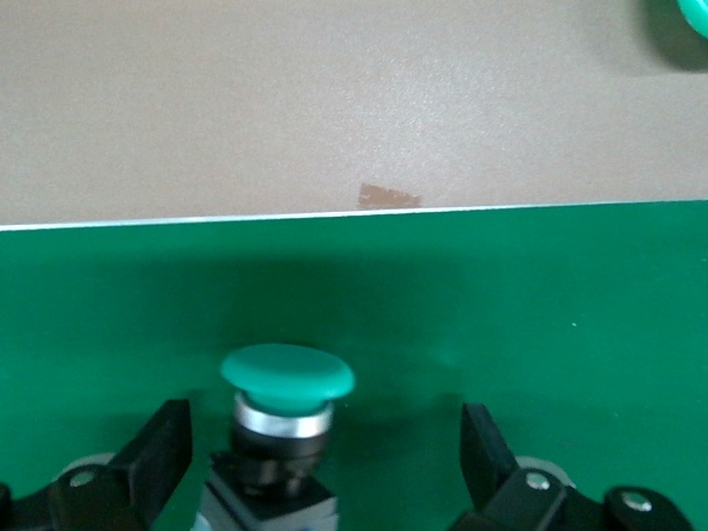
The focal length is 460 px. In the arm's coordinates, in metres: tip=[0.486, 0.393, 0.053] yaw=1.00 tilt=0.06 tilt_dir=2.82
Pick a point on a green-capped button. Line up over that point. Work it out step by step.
Green-capped button: at (284, 379)
Going straight down, the gripper lands at: (330, 414)
Offset right in the image ≈ -0.012 m
Offset up in the image ≈ 0.022 m
Image right, in the arm's axes = (cos(yaw), sin(yaw)) = (cos(1.00), sin(1.00)) = (0.540, 0.841)
Image up, in the arm's axes = (-sin(yaw), cos(yaw)) = (-0.841, 0.540)
Move = offset right × image right + offset up × image up = -0.012 × (0.540, 0.841) + 0.022 × (-0.841, 0.540) = (-0.025, 0.002) m
New position = tip + move = (0.486, 0.393) + (-0.025, 0.002) = (0.461, 0.395) m
Distance to move = √((-0.025)² + 0.002²) = 0.025 m
Lined up before moving (within 0.02 m)? 0.025 ≥ 0.02, so no
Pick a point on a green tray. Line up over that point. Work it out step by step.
Green tray: at (581, 319)
Going straight down, the gripper lands at: (330, 414)
Offset right in the image ≈ 0.083 m
Offset up in the image ≈ 0.035 m
Image right, in the arm's axes = (cos(yaw), sin(yaw)) = (cos(1.00), sin(1.00)) = (0.540, 0.841)
Image up, in the arm's axes = (-sin(yaw), cos(yaw)) = (-0.841, 0.540)
Move = offset right × image right + offset up × image up = 0.083 × (0.540, 0.841) + 0.035 × (-0.841, 0.540) = (0.015, 0.089) m
New position = tip + move = (0.486, 0.393) + (0.015, 0.089) = (0.501, 0.482) m
Distance to move = √(0.015² + 0.089²) = 0.090 m
Lined up before moving (within 0.02 m)? 0.090 ≥ 0.02, so no
